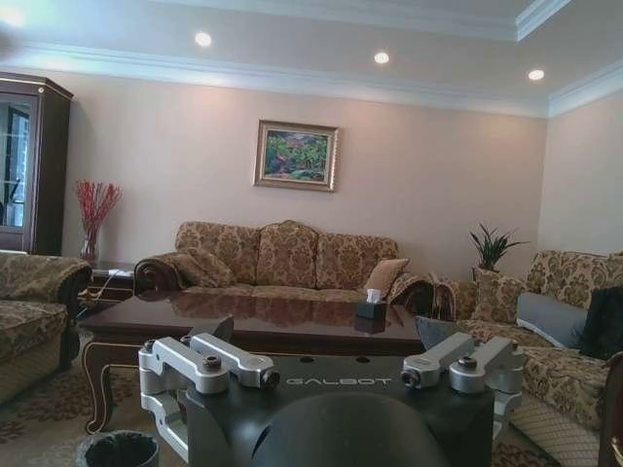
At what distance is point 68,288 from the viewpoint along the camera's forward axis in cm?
218.8

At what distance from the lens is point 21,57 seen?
11.516 feet

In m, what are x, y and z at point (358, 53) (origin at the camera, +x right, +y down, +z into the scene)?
(0.447, -1.572, 3.255)

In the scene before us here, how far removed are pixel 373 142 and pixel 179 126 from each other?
1879 mm

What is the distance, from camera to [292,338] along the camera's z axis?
166.8 centimetres

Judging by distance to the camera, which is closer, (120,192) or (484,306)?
(484,306)

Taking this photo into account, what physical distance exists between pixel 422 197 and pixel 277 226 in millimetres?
1480

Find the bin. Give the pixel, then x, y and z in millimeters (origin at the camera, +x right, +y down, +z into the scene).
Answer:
[118,450], at (-601, 688, 1205)

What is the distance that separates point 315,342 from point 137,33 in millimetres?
3024

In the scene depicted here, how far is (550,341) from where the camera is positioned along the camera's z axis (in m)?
2.038

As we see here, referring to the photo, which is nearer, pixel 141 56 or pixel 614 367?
pixel 614 367

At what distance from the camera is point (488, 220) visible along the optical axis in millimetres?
3845

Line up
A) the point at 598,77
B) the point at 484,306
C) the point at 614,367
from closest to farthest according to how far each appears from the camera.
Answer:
1. the point at 614,367
2. the point at 484,306
3. the point at 598,77

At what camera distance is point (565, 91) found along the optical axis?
3.637m

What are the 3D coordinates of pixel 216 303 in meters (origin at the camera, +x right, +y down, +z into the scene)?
(-0.517, 0.386, 2.192)

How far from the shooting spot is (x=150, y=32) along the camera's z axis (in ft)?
10.331

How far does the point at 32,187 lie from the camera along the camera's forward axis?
3.163m

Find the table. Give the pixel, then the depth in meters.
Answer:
(254, 322), 1.815 meters

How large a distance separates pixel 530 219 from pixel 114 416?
395.6 cm
